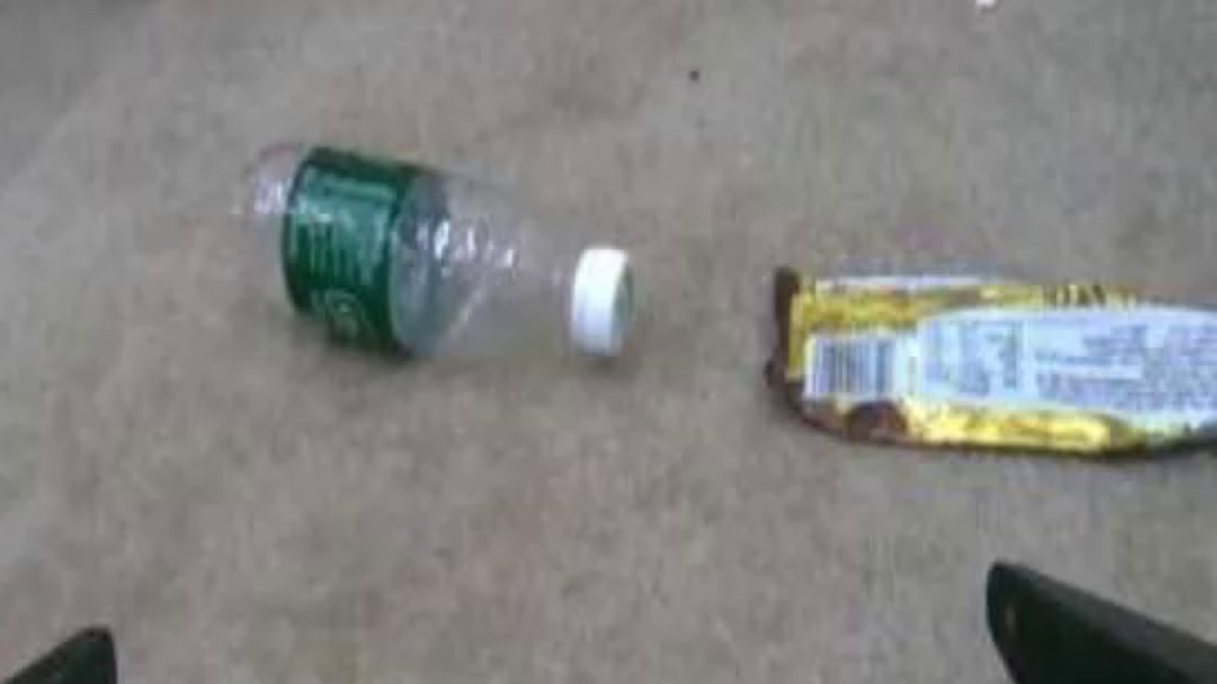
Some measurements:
Give a pixel on a bottle, and its distance along the optical axis in inches.
(429, 257), 18 inches
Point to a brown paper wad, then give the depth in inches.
not in frame
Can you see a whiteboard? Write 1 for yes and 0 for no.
0
